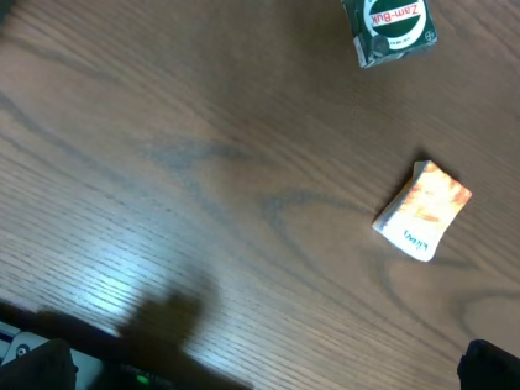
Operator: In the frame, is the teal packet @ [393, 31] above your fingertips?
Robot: Yes
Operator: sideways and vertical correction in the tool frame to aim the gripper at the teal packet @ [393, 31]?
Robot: Right: 10.6 cm / up: 6.9 cm
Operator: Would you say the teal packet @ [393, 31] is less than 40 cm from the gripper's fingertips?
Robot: Yes
